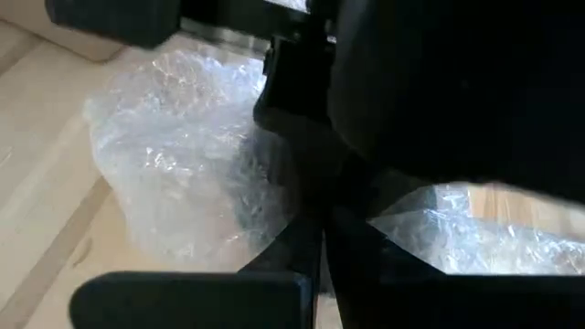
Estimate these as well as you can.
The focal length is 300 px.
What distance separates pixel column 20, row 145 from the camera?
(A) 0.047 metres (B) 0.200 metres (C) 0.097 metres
(B)
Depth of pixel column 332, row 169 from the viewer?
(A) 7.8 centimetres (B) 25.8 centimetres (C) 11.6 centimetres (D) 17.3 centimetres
(C)
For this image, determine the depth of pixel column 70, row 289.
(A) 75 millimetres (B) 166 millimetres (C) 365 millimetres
(B)
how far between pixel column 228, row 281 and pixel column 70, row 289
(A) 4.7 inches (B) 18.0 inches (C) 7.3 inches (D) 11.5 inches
(C)
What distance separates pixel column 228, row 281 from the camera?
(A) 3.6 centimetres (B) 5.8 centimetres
(A)
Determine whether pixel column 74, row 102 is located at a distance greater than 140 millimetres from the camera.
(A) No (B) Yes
(B)
